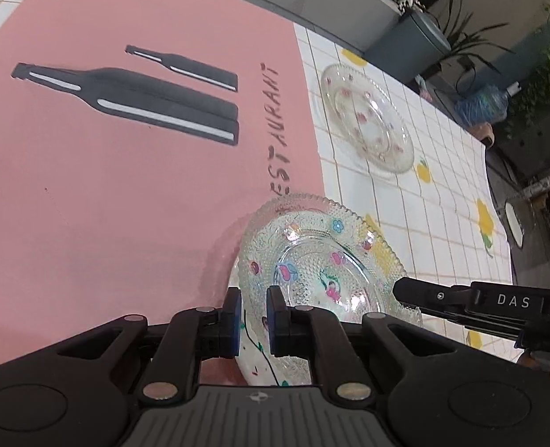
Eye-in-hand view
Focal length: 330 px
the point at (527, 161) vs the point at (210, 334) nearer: point at (210, 334)
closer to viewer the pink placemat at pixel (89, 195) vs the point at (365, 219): pink placemat at pixel (89, 195)
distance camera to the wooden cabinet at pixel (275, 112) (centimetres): Wooden cabinet not found
